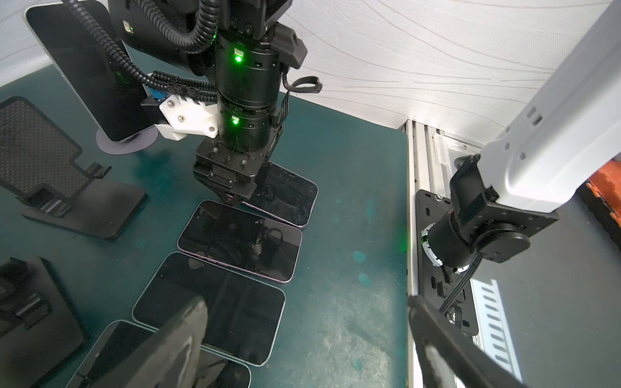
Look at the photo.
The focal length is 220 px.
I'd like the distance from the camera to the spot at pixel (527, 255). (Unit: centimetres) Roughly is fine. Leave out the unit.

35

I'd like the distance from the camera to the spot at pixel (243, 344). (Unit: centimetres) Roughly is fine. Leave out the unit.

22

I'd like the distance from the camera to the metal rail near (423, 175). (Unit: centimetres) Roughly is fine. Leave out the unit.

42

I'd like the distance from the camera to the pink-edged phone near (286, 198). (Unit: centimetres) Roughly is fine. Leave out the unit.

33

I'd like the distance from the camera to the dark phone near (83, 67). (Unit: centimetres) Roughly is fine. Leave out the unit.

25

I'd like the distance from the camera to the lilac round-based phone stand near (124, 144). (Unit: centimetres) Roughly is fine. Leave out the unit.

34

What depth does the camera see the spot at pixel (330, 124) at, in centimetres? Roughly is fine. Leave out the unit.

46

